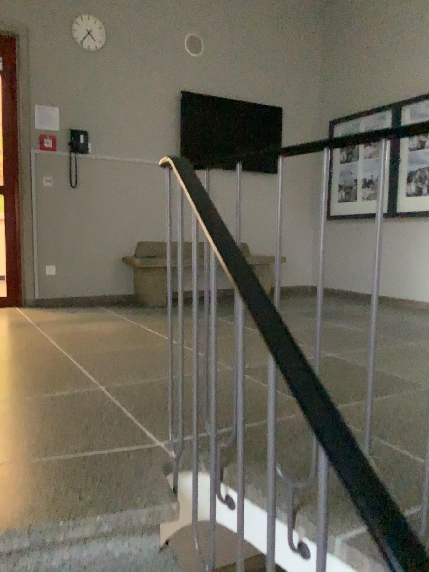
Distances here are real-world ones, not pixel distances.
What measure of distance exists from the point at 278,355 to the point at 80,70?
4646 mm

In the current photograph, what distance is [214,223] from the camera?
1032 mm

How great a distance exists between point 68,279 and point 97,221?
2.08 ft

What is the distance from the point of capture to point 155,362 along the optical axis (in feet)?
8.75

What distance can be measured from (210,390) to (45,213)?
3916 millimetres

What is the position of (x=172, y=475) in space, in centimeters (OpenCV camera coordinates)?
(-13, 58, 153)

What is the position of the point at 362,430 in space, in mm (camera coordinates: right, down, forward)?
(519, 505, 1744)

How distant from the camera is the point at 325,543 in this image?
1.13 metres

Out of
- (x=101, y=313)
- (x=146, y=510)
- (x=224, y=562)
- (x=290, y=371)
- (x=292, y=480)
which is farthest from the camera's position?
(x=101, y=313)

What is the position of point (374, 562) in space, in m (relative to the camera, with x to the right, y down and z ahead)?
(0.37, 0.64, 1.15)

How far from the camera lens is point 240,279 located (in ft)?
2.97

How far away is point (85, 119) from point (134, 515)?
418 centimetres

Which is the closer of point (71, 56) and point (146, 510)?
point (146, 510)

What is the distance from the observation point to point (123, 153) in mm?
4958

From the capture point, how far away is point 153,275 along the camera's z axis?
483 cm

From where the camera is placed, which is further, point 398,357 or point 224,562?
point 398,357

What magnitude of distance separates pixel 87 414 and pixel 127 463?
0.45 m

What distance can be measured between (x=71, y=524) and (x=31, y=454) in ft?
1.25

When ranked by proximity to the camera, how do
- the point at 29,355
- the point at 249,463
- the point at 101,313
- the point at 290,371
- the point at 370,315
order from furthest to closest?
the point at 101,313 → the point at 29,355 → the point at 249,463 → the point at 370,315 → the point at 290,371

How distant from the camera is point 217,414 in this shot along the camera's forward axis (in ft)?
5.77

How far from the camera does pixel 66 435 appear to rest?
5.57 ft

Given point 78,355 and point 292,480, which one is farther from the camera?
point 78,355

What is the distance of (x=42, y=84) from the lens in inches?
177
